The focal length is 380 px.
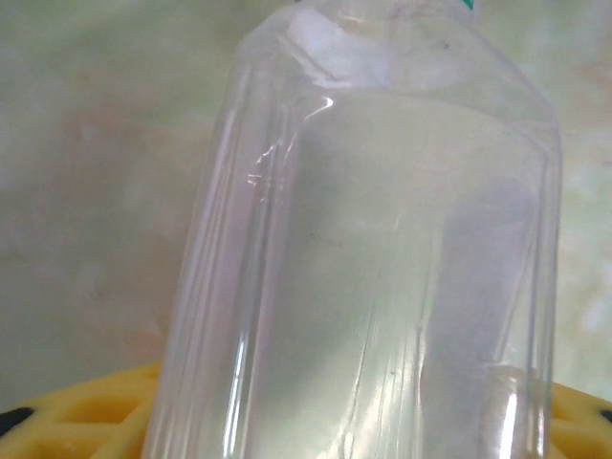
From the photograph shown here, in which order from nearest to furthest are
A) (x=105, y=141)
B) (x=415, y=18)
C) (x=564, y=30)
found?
(x=105, y=141) → (x=415, y=18) → (x=564, y=30)

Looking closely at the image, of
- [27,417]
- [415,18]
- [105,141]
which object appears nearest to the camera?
[27,417]

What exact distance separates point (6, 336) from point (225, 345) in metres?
0.06

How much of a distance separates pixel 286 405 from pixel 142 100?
0.333ft

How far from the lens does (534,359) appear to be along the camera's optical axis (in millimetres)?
142

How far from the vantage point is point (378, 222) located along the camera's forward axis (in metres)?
0.13

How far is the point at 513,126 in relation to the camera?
0.490 ft

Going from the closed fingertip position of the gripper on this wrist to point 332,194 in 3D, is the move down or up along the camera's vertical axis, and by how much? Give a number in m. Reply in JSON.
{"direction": "up", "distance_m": 0.041}

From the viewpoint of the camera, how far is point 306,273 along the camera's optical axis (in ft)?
0.39

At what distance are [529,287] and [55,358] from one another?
162 mm

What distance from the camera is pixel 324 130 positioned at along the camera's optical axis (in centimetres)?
12.8

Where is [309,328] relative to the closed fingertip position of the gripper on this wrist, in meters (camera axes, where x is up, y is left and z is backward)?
(-0.001, 0.000, -0.022)

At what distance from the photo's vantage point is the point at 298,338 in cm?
11.6

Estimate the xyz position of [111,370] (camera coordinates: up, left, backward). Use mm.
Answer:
(-40, 55, -106)

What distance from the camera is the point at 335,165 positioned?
12.6 centimetres

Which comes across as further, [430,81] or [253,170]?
[430,81]

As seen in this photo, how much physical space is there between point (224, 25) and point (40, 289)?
9.8 cm

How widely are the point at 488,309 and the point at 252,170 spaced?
0.324ft

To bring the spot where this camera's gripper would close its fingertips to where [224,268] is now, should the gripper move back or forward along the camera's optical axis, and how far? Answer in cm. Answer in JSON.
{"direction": "forward", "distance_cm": 1.7}

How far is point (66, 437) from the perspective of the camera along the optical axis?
0.06 m

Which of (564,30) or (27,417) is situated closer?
(27,417)

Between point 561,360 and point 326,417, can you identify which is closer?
point 326,417

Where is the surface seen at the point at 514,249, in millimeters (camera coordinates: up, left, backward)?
(-8, -80, -143)

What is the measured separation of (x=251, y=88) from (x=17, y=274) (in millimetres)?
87

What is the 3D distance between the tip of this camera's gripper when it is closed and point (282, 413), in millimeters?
29

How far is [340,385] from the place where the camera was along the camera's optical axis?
11.7cm

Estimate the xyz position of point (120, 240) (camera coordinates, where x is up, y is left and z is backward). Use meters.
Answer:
(-0.003, 0.054, -0.109)
